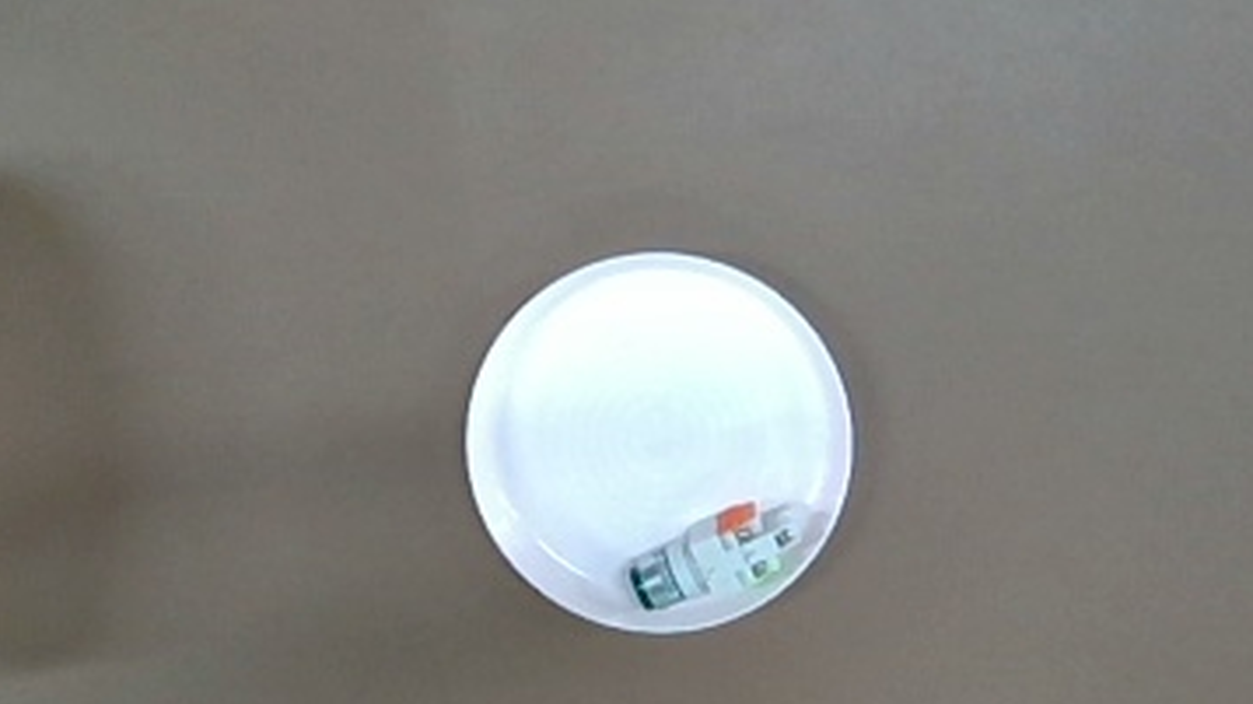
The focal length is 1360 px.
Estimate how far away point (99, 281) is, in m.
0.66
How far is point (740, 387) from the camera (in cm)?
65.9
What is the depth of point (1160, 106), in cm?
63.4
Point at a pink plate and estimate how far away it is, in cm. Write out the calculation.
Position in the image: (610, 408)
Edges: (467, 444), (852, 444)
Span in pixels = 852 - 467 = 385 px
Real span ~ 18.6 cm
Depth = focal length * real span / span in pixels = 1360 * 18.6 / 385 = 65.7 cm
